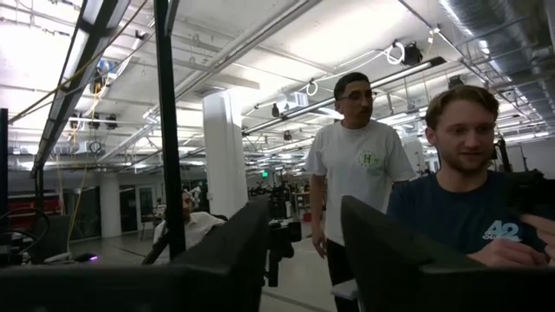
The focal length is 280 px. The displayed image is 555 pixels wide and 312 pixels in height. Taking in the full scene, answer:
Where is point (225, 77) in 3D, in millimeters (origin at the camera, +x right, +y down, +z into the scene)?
(-718, -1076, 3723)

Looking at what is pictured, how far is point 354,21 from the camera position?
2956mm

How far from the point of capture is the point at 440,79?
4306mm

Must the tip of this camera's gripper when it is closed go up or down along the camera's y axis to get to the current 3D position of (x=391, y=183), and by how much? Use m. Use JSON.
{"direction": "down", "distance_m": 0.085}

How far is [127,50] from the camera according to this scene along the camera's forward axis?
2911 millimetres

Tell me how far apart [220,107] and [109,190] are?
8.025ft

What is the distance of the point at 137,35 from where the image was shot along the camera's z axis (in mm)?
2707

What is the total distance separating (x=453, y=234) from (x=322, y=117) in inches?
181.08

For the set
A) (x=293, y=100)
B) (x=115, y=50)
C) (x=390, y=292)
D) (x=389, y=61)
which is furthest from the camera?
(x=293, y=100)

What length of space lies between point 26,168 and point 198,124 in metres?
2.461

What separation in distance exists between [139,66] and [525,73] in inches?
186.42

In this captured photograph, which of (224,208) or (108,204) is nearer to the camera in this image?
(224,208)

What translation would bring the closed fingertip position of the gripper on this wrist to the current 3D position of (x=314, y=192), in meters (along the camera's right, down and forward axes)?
(0.144, 0.135, 1.157)

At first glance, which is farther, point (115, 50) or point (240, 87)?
point (240, 87)

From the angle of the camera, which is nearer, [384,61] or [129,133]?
[384,61]

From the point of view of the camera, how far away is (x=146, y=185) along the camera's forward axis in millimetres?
4625

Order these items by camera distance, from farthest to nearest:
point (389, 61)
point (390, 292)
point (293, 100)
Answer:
point (293, 100) > point (389, 61) > point (390, 292)

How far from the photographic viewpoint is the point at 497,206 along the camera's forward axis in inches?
24.13

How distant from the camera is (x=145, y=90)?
368.2 centimetres

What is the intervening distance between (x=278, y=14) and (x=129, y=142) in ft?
11.454

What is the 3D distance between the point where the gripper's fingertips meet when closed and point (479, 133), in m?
0.664

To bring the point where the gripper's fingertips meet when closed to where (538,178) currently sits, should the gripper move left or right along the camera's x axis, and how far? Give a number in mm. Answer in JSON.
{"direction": "right", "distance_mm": 406}

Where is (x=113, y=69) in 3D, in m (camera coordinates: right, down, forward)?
(-1.880, -1.002, 3.137)

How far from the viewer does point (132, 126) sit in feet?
15.333

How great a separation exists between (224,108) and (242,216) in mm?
3627

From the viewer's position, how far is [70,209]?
4228 mm

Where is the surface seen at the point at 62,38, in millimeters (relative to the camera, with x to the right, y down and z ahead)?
(-1982, -1096, 2534)
